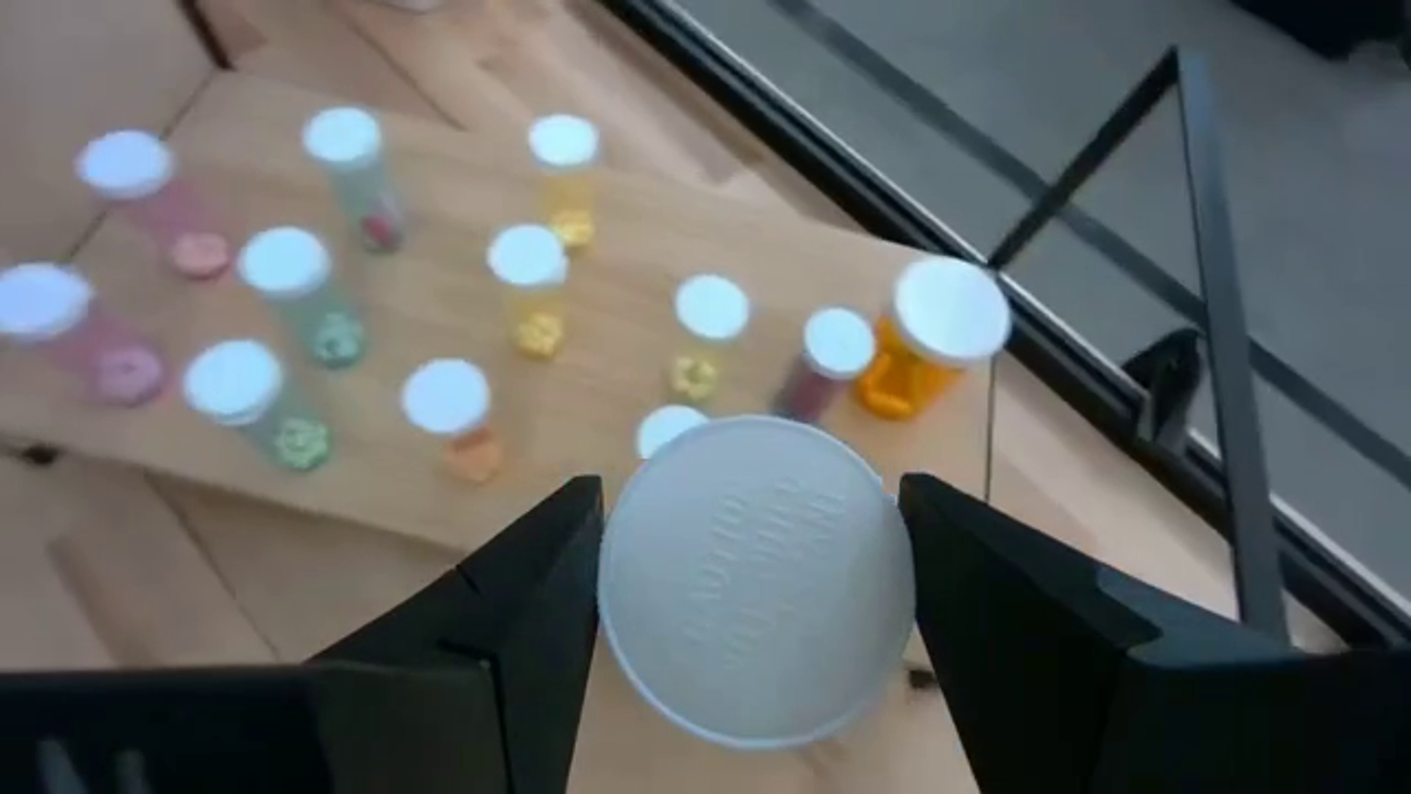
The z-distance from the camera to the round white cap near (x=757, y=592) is 9.5 centimetres.
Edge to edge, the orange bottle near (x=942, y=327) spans 3.7 centimetres.
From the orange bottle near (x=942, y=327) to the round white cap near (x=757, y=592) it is 18.9 centimetres.
